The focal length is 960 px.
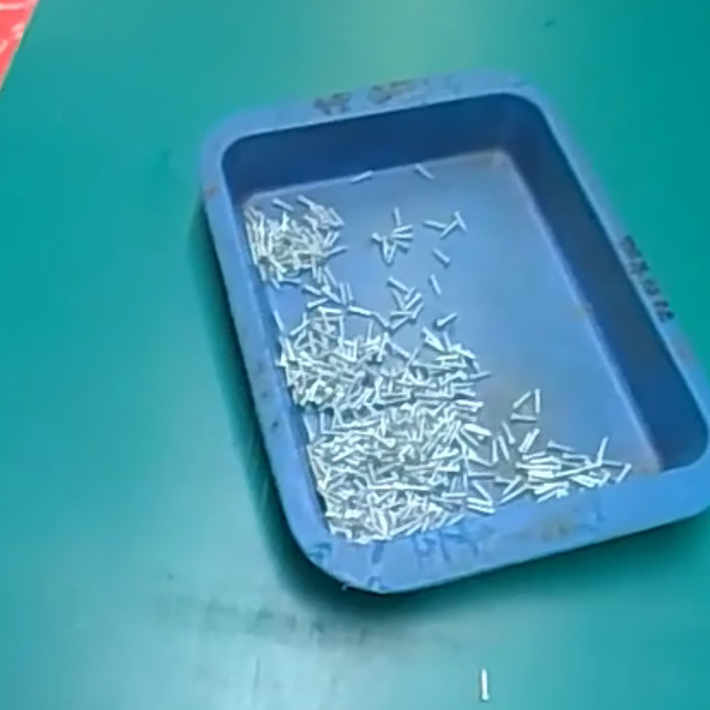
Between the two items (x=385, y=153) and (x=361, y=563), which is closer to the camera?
(x=361, y=563)

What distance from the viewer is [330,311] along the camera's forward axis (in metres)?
0.289

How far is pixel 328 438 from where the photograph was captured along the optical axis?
0.270m

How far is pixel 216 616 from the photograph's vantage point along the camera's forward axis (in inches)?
9.78

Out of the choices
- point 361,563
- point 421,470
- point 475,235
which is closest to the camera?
point 361,563

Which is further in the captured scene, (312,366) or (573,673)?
(312,366)

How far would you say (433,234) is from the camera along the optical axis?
308 mm

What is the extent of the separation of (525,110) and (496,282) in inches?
2.40

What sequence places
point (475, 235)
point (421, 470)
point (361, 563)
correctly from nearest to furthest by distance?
point (361, 563), point (421, 470), point (475, 235)

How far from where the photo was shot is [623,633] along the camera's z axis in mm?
252

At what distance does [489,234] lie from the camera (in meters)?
0.310

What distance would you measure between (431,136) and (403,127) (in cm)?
1.1

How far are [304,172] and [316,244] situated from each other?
2.7 centimetres

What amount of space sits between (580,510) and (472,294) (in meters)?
0.081

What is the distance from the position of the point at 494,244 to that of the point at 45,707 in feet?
0.605

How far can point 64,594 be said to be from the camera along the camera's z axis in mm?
249

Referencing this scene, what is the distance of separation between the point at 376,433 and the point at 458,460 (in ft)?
0.078

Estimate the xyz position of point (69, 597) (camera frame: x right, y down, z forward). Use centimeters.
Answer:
(-7.4, 6.3, 24.9)

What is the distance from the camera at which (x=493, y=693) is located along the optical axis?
0.245 meters

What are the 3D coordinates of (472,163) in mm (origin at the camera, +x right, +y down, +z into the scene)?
(40, -65, 326)

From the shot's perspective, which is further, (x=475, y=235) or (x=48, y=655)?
(x=475, y=235)

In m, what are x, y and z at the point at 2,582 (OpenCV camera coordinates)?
(-0.091, 0.059, 0.249)

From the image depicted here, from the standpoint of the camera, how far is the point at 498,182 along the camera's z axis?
0.322 metres
